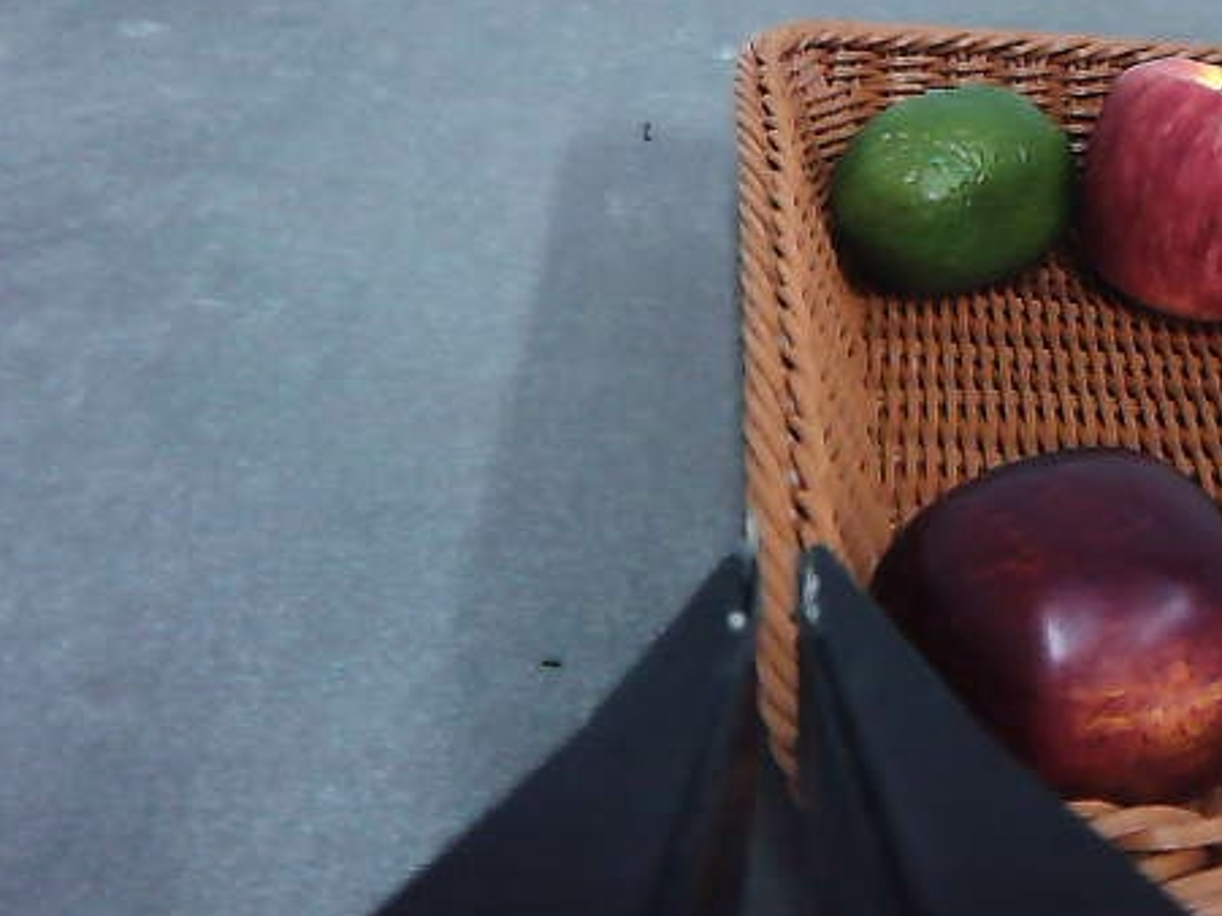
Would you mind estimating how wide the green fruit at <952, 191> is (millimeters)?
71 mm
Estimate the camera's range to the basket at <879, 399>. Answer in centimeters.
32.0 cm
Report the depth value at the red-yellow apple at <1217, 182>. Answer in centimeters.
32.6 cm
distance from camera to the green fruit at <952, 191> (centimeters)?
33.3 cm
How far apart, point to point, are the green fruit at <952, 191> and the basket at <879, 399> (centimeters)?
6.0 cm
